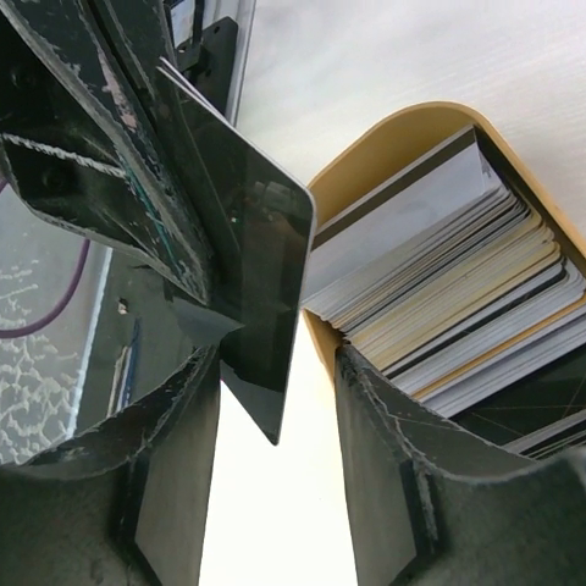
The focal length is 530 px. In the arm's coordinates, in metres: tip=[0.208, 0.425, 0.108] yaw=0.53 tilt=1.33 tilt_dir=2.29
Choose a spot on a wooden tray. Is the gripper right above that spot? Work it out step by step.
Wooden tray: at (423, 125)
Spot straight below the gripper: (276, 354)
Error right in the image ≈ 0.027 m
Error up in the image ≈ 0.108 m
Image right, in the arm's axes = (cos(yaw), sin(yaw)) = (cos(0.53), sin(0.53)) = (0.863, 0.506)
Image up, in the arm's axes = (-sin(yaw), cos(yaw)) = (-0.506, 0.863)
Move = error right * image right + error up * image up = 0.027 * (0.863, 0.506) + 0.108 * (-0.506, 0.863) = (-0.031, 0.107) m
New position = tip + move = (0.208, 0.425) + (-0.031, 0.107) = (0.177, 0.532) m
Length of the move = sqrt((-0.031)^2 + 0.107^2) = 0.111 m
Lined up (within 0.02 m)? 0.111 >= 0.02, so no
